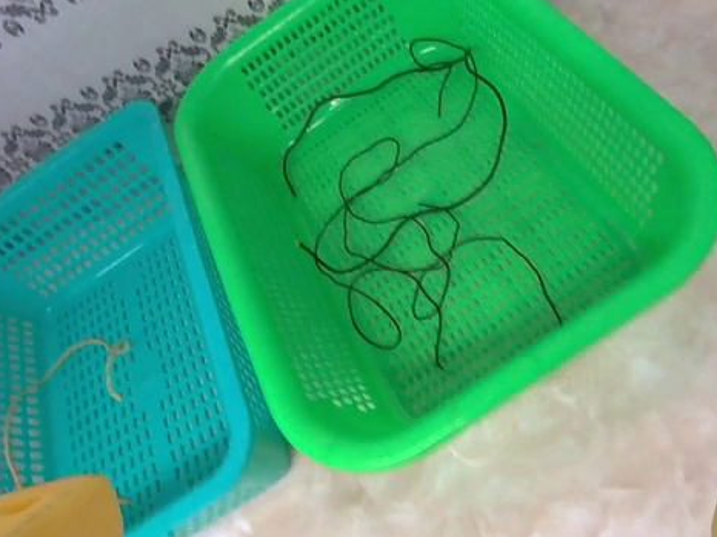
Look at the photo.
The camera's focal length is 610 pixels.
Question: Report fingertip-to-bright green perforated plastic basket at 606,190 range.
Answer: About 0.344 meters straight-line.

